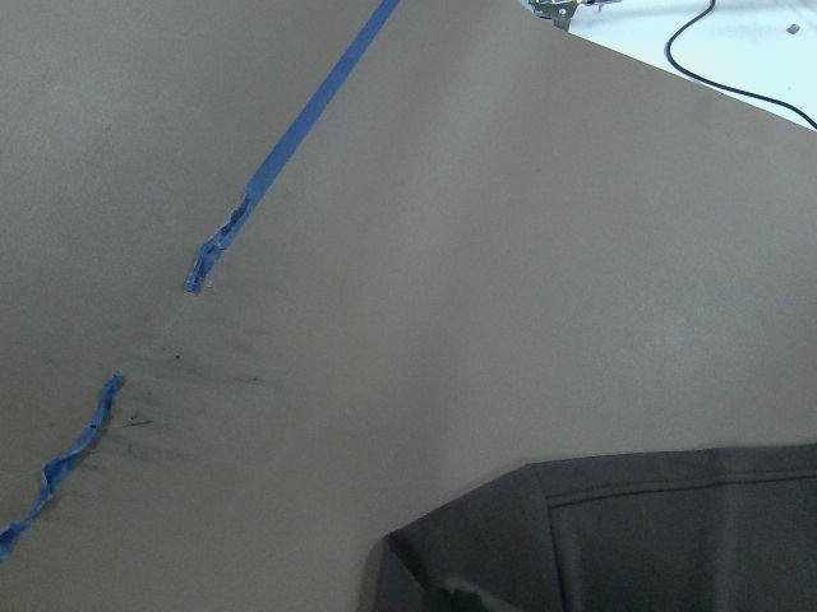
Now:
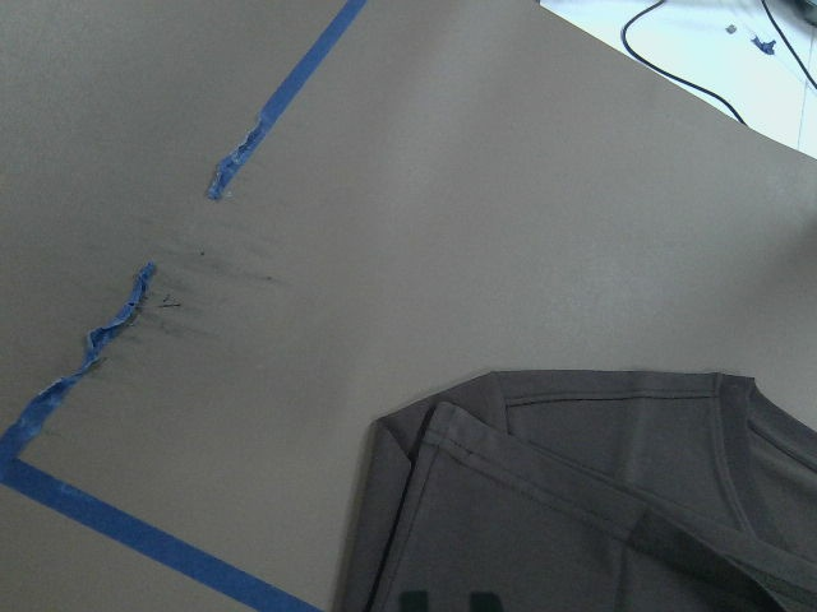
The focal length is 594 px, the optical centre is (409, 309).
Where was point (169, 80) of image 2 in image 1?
[144, 164]
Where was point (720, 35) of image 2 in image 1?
[781, 37]
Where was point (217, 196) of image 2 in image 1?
[196, 288]
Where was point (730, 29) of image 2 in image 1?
[792, 30]
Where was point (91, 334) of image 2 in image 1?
[45, 467]
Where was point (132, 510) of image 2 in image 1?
out of view
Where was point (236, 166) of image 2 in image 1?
[219, 251]
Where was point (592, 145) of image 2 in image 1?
[638, 180]
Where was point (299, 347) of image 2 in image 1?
[291, 462]
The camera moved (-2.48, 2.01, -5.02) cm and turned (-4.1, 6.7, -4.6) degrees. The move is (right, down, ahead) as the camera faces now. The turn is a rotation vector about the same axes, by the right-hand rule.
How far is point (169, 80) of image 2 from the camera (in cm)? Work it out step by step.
Same point in image 1: (144, 164)
Lens distortion: small
Without the rotation = (144, 164) rotated by (4.1, -6.7, 4.6) degrees = (64, 82)
Disparity in x = 64 - 169 = -105 px
Pixels from centre = 64 - 409 = -345 px
Depth = (focal length * move right - pixels from centre * move ahead) / disparity = (594 * (-2.48) - (-345) * (-5.02)) / (-105) = (-1473.12 - 1731.9) / (-105) = -3205.02 / (-105) = 30.5 cm
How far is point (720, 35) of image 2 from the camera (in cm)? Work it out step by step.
Same point in image 1: (781, 37)
Lens distortion: small
Without the rotation = (781, 37) rotated by (4.1, -6.7, 4.6) degrees = (722, 31)
Disparity in y = 31 - 35 = -4 px, too small to triangulate
Depth: about 64.7 cm
